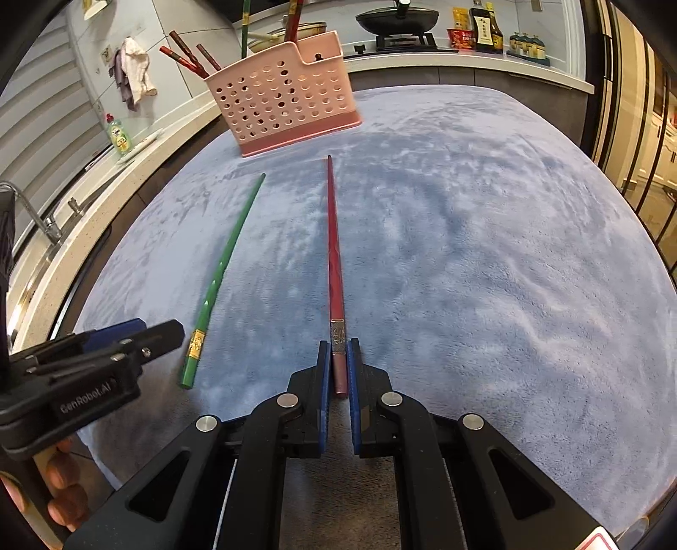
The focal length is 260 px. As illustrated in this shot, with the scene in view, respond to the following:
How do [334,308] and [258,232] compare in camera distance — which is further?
[258,232]

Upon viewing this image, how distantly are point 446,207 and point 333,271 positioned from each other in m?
0.092

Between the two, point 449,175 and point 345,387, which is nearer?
point 345,387

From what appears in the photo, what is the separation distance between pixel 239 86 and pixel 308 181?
0.188 metres

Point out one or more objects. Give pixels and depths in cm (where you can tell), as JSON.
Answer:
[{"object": "green chopstick", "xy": [218, 274], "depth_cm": 18.4}, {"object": "red chopstick", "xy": [334, 253], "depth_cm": 16.5}, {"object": "faucet", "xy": [38, 215]}, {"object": "holder", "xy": [283, 97], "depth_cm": 26.9}, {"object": "wok", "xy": [397, 16]}]

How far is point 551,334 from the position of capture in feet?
0.328

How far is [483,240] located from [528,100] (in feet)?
2.933

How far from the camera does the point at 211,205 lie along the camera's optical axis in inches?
10.61

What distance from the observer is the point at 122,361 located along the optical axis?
77 millimetres

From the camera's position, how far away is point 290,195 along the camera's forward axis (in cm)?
23.1

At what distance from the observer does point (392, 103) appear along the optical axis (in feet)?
1.140

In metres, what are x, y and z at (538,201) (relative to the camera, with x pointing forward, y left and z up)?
(0.153, -0.154, 0.064)

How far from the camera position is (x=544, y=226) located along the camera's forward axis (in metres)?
0.138

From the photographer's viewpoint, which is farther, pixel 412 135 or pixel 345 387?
pixel 412 135

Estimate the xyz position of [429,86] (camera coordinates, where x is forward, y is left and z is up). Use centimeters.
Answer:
(40.3, -18.4, 40.7)

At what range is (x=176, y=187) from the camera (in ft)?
1.209

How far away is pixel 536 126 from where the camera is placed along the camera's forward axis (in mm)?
234

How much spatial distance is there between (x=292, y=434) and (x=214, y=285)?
0.468 ft
